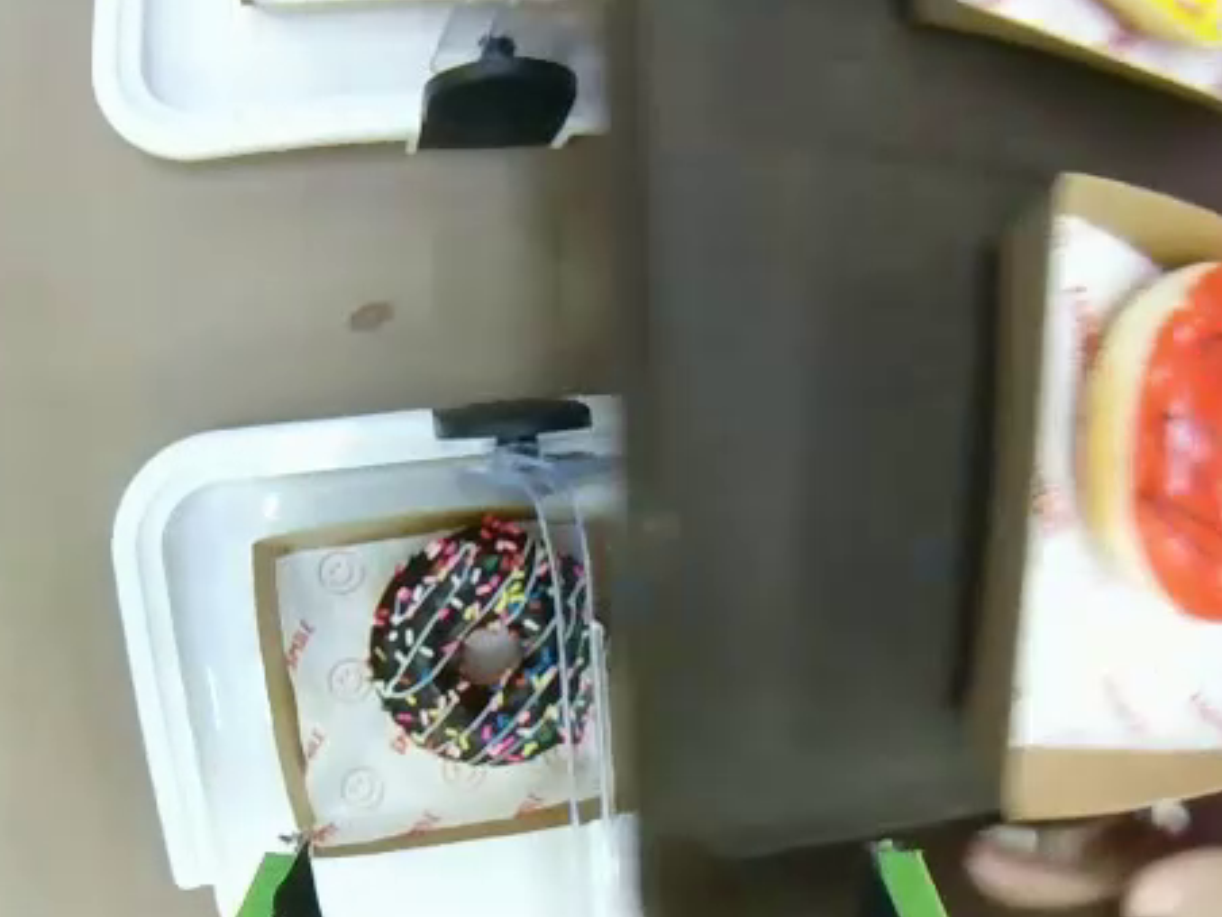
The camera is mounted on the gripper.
Tell me if the sprinkled donut located at (474, 582) would slide into a 12 cm opening without touching the sides.

yes

Camera-to-sprinkled donut located at (474, 582) range? Roughly is fine. Answer in a sentence.

The sprinkled donut located at (474, 582) sits 36 cm from the camera.

